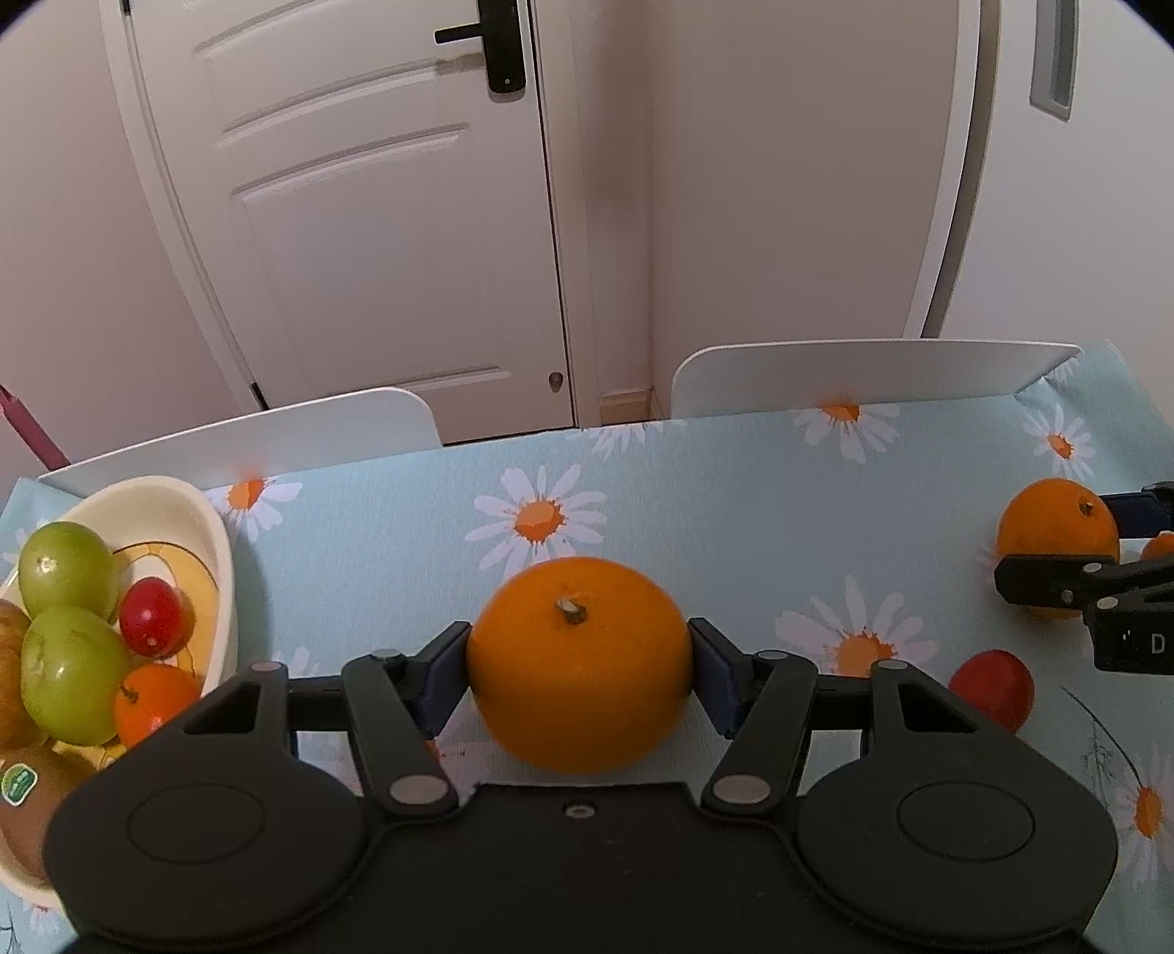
[request] Of the orange at x=580, y=654 and the bowl, which lies nearer to the camera?
[reply] The orange
[request] Jaw opening for the orange at x=580, y=654?
[reply] ~53 mm
